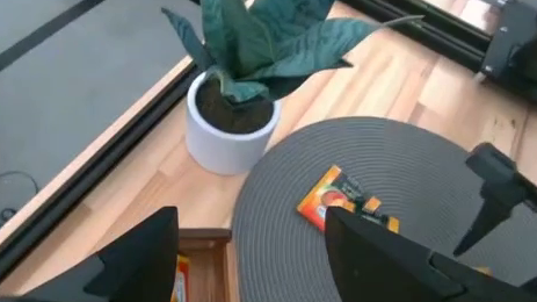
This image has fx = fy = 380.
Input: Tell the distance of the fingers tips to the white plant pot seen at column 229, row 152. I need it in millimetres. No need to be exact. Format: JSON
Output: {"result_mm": 272}
